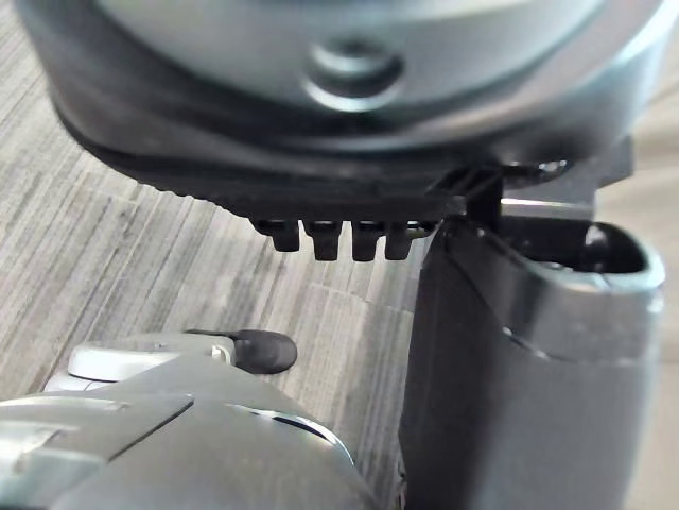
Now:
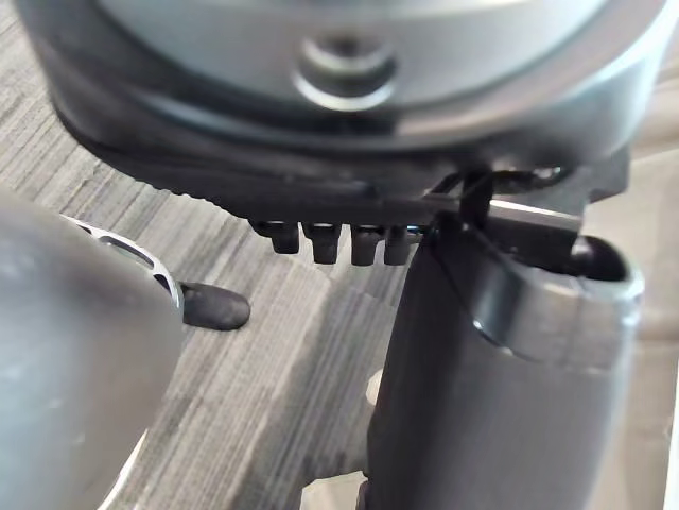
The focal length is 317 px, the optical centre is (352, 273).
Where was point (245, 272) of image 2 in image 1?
[285, 311]
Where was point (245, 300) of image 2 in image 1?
[289, 338]
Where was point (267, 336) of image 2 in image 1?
[317, 370]
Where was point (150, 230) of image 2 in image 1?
[186, 285]
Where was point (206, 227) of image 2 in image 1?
[240, 273]
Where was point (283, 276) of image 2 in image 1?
[322, 308]
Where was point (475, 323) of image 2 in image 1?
moved
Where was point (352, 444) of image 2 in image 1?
hidden
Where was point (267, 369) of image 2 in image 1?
[323, 404]
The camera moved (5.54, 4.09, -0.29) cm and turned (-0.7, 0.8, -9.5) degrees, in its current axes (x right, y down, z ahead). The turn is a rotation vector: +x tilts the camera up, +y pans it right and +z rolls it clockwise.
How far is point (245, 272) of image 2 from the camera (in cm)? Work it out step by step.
In image 1: (285, 311)
Lens distortion: small
Without the rotation = (285, 311) rotated by (0.7, -0.8, 9.5) degrees = (275, 295)
Disparity in x = 275 − 245 = 30 px
Pixels from centre = 275 − 352 = -77 px
Depth = (focal length × move right − pixels from centre × move ahead) ÷ disparity = (317 × 5.54 − (-77) × (-0.29)) ÷ 30 = (1756.18 − 22.33) ÷ 30 = 1733.85 ÷ 30 = 57.8 cm
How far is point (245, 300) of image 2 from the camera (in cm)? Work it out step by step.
In image 1: (289, 338)
Lens distortion: small
Without the rotation = (289, 338) rotated by (0.7, -0.8, 9.5) degrees = (275, 323)
Disparity in x = 275 − 245 = 30 px
Pixels from centre = 275 − 352 = -77 px
Depth = (focal length × move right − pixels from centre × move ahead) ÷ disparity = (317 × 5.54 − (-77) × (-0.29)) ÷ 30 = (1756.18 − 22.33) ÷ 30 = 1733.85 ÷ 30 = 57.8 cm
